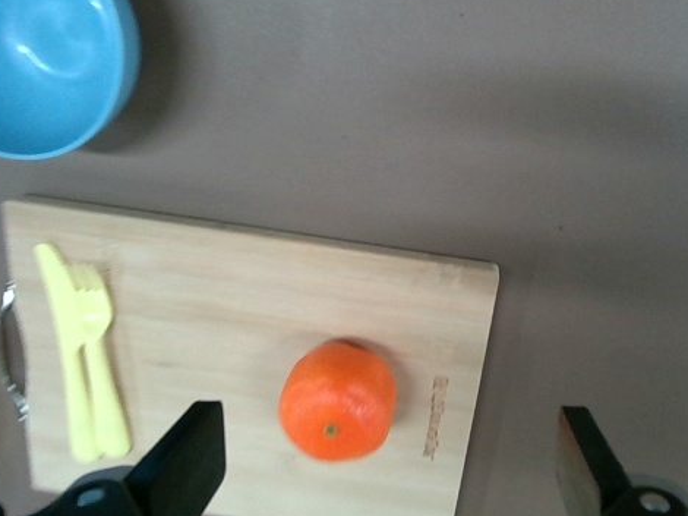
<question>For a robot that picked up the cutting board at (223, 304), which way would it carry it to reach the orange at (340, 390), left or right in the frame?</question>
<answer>right</answer>
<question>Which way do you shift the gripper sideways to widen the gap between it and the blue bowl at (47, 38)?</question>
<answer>right</answer>
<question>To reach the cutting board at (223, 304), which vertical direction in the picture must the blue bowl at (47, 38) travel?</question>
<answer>down</answer>
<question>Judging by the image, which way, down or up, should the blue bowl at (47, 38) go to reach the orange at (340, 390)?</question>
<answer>down</answer>
